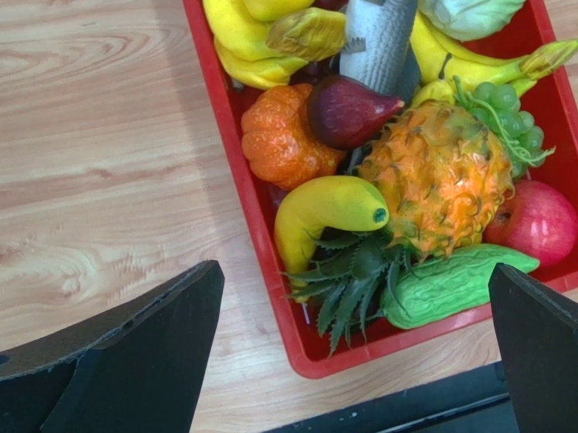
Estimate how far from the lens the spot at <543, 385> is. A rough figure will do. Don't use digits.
ten centimetres
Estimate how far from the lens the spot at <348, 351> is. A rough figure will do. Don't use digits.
thirty-six centimetres
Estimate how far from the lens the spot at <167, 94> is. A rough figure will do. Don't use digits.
forty-five centimetres
